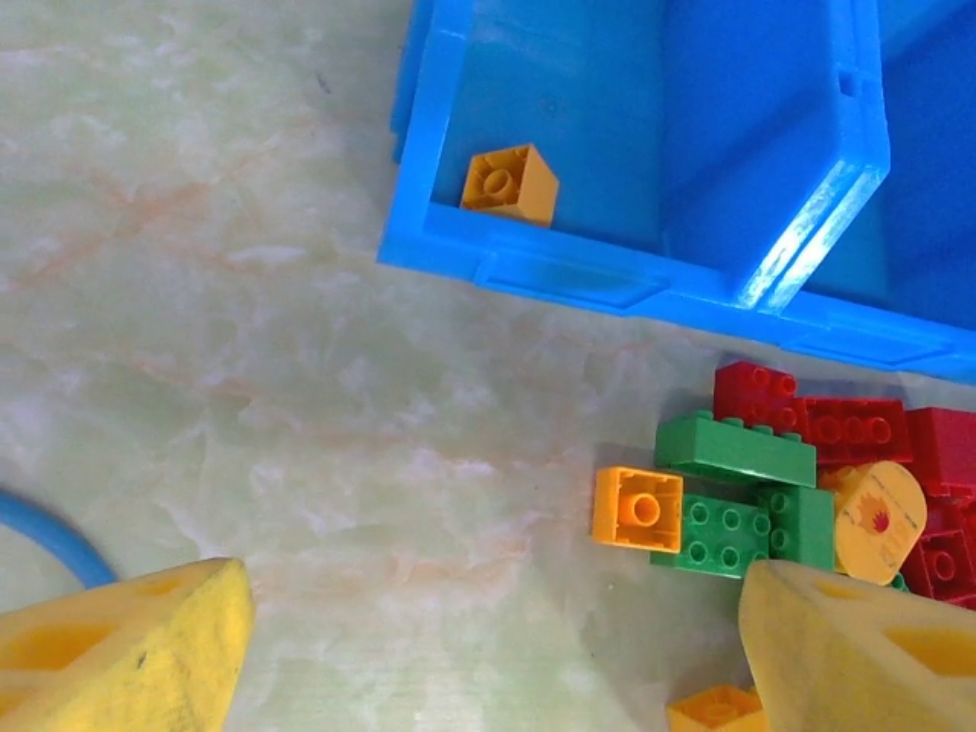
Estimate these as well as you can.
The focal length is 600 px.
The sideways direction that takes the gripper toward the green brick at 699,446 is right.
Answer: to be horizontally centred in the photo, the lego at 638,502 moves left.
